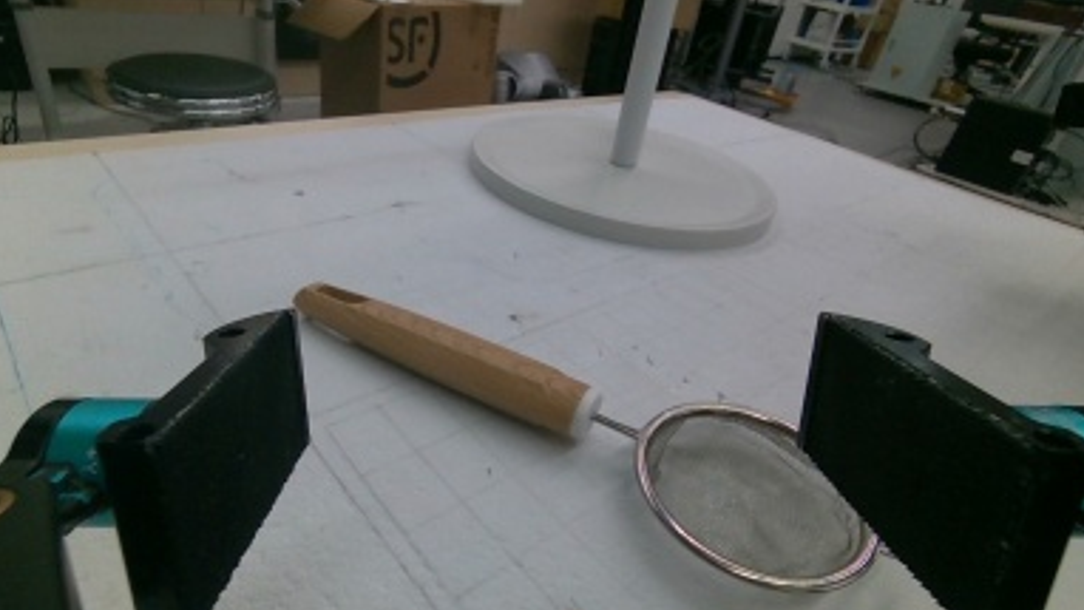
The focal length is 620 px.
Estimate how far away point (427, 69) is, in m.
1.674
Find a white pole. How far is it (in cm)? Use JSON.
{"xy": [668, 1], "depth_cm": 36.4}
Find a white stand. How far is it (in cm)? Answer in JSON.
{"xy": [668, 194], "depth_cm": 38.6}
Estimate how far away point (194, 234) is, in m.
0.288
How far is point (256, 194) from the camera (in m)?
0.333
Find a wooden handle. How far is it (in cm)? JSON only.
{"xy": [466, 364], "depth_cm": 21.0}
